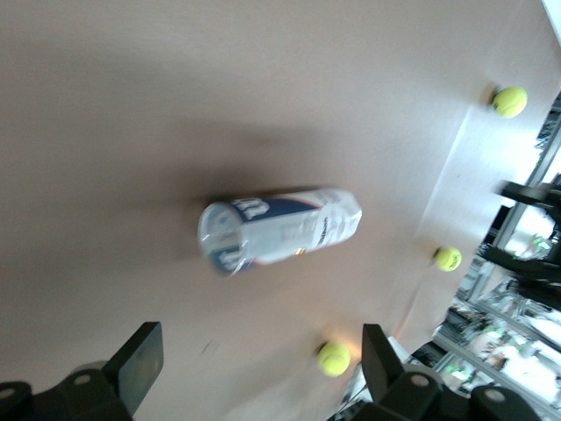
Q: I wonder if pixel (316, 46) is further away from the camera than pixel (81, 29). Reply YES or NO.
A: YES
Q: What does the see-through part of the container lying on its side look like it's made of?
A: Clear plastic
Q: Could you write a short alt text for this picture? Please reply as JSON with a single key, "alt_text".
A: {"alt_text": "A clear container with a blue and white label lies on its side on a pale surface, with three yellow-green tennis balls nearby and dark gripper fingers at the bottom edge."}
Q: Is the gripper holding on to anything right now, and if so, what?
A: No, it's holding nothing
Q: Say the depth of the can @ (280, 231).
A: 13.9 in
